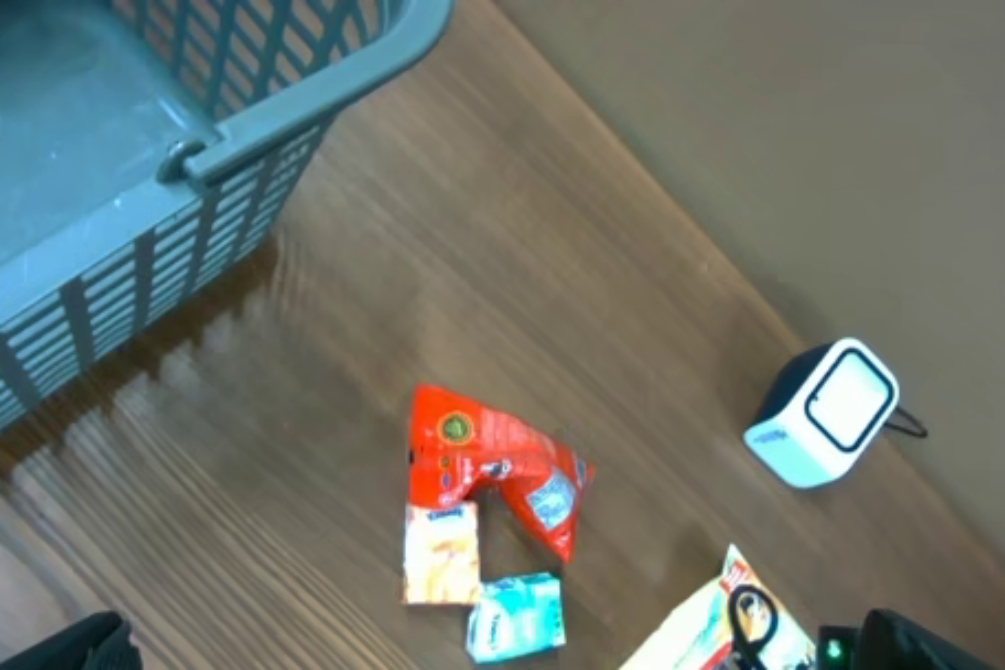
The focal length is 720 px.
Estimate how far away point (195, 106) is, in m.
0.513
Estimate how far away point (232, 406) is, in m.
0.510
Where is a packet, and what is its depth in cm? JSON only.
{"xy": [519, 616], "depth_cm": 52.3}
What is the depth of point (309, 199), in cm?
57.4
